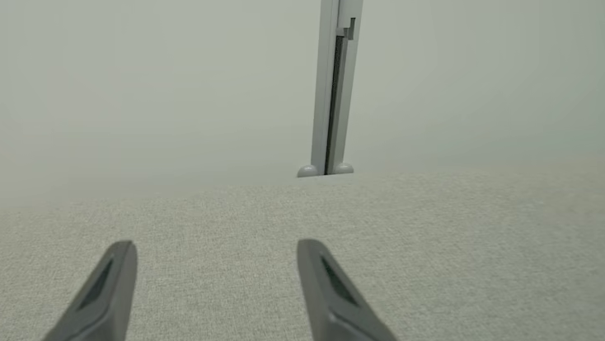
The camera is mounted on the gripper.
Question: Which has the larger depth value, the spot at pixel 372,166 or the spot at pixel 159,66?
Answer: spot at pixel 372,166

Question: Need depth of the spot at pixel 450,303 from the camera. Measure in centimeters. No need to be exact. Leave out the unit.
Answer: 28

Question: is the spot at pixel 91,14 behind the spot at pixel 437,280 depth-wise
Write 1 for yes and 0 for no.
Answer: 1

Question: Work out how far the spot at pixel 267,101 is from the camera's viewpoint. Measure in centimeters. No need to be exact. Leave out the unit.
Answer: 76

